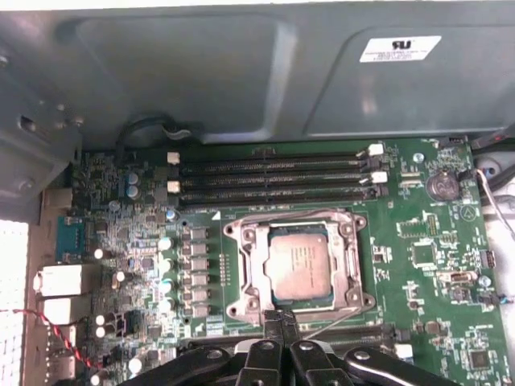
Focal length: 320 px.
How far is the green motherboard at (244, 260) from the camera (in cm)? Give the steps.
True size ~ 30.6 cm
Opposite edges: (57, 260), (494, 262)
Size in pixels = sqrt((494 - 57)**2 + (262 - 260)**2) = 437 px
Depth = focal length * true size / size in pixels = 320 * 30.6 / 437 = 22.4 cm
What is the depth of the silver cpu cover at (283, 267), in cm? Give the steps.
True size ~ 8.3 cm
Opposite edges: (239, 271), (358, 262)
Size in pixels = sqrt((358 - 239)**2 + (271 - 262)**2) = 119 px
Depth = focal length * true size / size in pixels = 320 * 8.3 / 119 = 22.3 cm
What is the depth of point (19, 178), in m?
0.155
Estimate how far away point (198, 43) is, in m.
0.131
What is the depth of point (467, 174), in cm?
23.6
